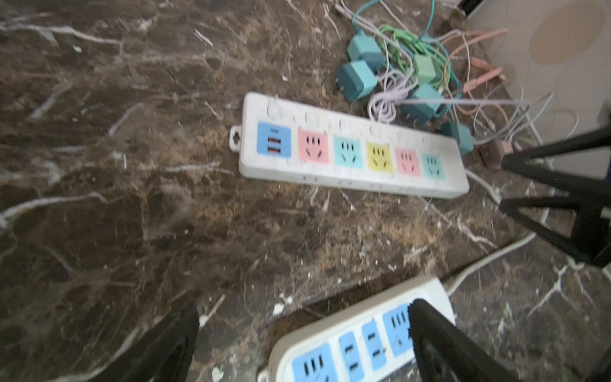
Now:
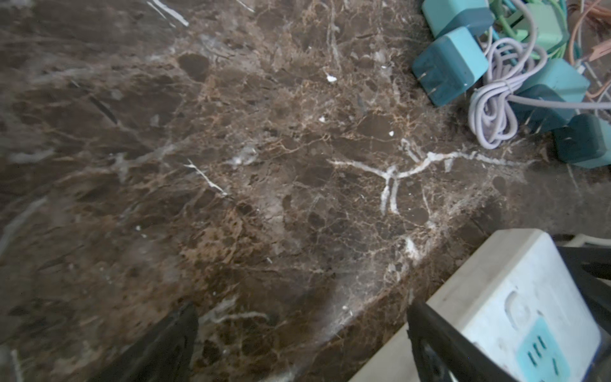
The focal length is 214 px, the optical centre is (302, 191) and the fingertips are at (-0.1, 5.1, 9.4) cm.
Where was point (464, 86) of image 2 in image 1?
[357, 88]
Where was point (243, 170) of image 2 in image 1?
[231, 110]
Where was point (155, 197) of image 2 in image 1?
[188, 112]
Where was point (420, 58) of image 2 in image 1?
[337, 74]
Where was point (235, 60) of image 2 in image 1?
[234, 63]
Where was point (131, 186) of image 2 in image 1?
[178, 106]
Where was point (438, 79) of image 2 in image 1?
[346, 85]
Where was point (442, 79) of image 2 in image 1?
[348, 85]
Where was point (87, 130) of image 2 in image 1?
[162, 80]
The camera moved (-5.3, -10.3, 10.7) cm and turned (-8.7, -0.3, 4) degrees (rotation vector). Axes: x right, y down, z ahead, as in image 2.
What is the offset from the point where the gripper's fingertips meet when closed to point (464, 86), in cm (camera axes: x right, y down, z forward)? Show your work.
In image 1: (357, 88)
Lens distortion: small
Corrected for the turn = (357, 88) rotated by (8.7, 0.3, -4) degrees = (354, 40)
Shift in x = 354 - 464 = -110 px
Pixels from centre = 354 - 302 = 52 px
Depth = (focal length · move right - pixels from centre · move ahead) / shift = (214 · (-5.3) - 52 · 10.7) / (-110) = (-1134.2 - 556.4) / (-110) = -1690.6 / (-110) = 15.4 cm
Right of the camera ≈ 11.7 cm
Down from the camera ≈ -7.1 cm
From the fingertips = (right, down, depth) - fingertips = (11.7, -7.1, 15.4) - (-0.1, 5.1, 9.4) = (11.8, -12.2, 6.0) cm
Would the fingertips close on that exact spot? no
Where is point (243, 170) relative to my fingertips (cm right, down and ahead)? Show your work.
In image 1: (231, 110)
Lens distortion: small, but non-square pixels can throw off triangulation
Estimated depth ≈ 11.8 cm
Right of the camera = (x - centre x) · depth / focal length = (243 - 302) · 11.8 / 214 = -3.3 cm
Down from the camera = (y - centre y) · depth / focal length = (170 - 191) · 11.8 / 214 = -1.2 cm
From the fingertips = (right, down, depth) - fingertips = (-3.3, -1.2, 11.8) - (-0.1, 5.1, 9.4) = (-3.2, -6.3, 2.4) cm
Would the fingertips close on that exact spot? no
